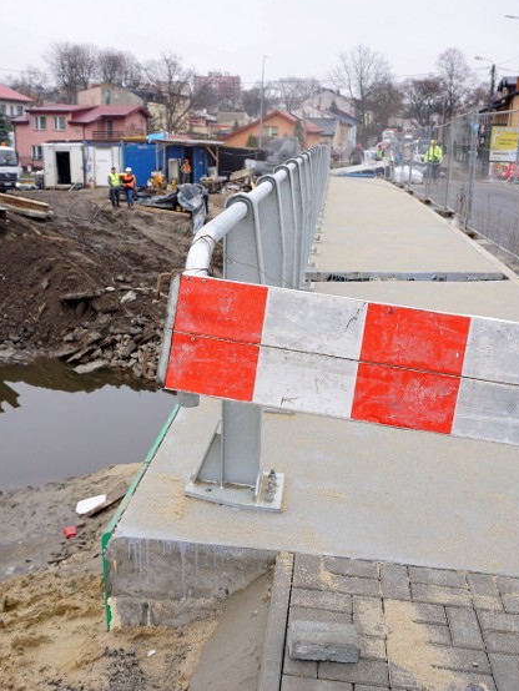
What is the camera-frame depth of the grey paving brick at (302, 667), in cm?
240.6
